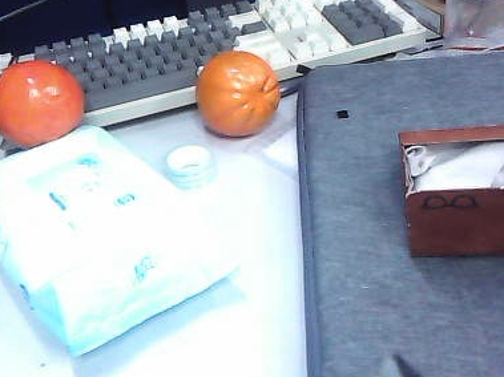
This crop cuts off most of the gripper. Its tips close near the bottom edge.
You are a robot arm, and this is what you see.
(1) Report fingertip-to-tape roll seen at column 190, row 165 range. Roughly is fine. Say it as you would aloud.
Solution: forty centimetres
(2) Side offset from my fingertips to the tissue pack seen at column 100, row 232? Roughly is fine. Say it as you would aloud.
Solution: six centimetres to the left
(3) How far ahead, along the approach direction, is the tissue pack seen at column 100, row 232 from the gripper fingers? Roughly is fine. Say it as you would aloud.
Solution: twenty-five centimetres
